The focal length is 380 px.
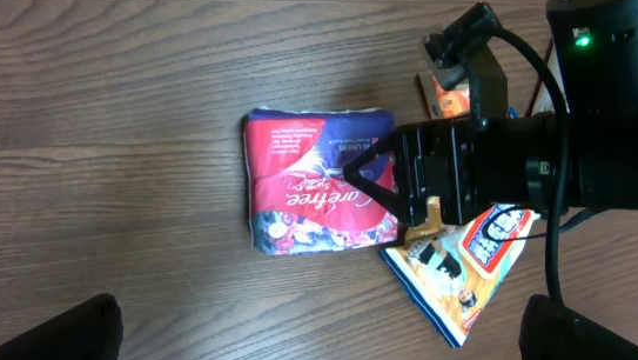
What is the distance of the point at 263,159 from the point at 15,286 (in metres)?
0.237

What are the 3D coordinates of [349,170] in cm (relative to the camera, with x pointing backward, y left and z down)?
(-30.5, -2.4, -0.8)

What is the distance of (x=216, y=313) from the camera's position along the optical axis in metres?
0.363

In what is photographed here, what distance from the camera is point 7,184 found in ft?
1.014

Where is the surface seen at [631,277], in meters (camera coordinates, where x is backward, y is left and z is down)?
(-0.504, -0.413, 0.128)

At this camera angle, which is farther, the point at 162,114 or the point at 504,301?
the point at 504,301

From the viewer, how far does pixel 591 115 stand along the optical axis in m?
0.188

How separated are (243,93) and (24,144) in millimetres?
187

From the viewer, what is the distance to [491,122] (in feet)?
0.796

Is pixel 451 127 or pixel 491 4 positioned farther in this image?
pixel 491 4

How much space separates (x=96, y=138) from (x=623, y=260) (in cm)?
63.0

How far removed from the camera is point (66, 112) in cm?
31.7

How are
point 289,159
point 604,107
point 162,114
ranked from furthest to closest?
1. point 162,114
2. point 289,159
3. point 604,107

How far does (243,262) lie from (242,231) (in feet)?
0.102

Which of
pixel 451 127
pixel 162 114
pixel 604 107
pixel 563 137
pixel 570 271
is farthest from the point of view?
pixel 570 271

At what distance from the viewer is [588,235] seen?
480 millimetres

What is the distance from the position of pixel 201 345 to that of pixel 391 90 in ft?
1.032

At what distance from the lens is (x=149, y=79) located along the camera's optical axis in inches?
13.12

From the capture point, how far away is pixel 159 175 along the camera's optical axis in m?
0.341

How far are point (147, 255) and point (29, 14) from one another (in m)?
0.222

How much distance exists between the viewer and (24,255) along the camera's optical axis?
0.316 m

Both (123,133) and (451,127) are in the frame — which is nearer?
(451,127)

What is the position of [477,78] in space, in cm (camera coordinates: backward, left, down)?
(-23.7, -9.8, -6.3)
